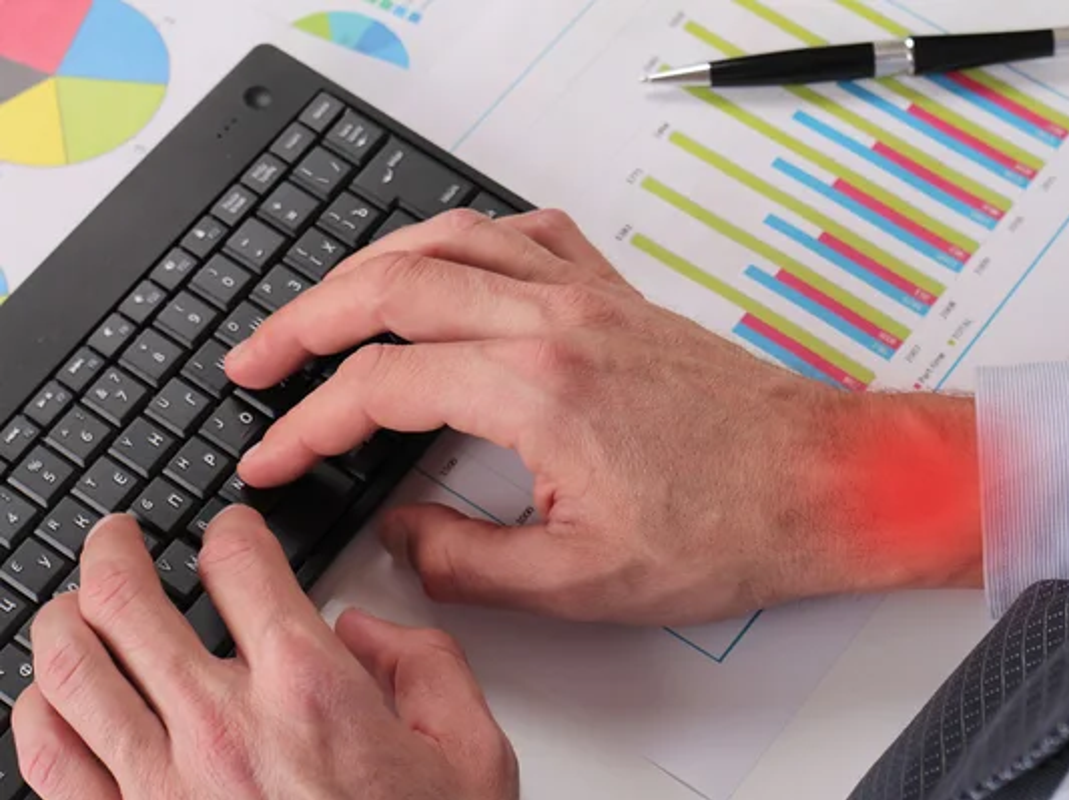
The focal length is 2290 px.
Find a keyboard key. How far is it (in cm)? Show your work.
Location: (412, 181)
Edges: (360, 173), (474, 191)
Apparent size = √((474 − 360)² + (191 − 173)²) = 115 px
Actual size ≈ 3.4 cm
Depth = focal length × actual size / apparent size = 2290 × 3.4 / 115 = 67.7 cm
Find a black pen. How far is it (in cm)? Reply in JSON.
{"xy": [879, 59], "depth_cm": 73.4}
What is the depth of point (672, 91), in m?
0.737
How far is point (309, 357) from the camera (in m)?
0.654
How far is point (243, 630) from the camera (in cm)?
60.1
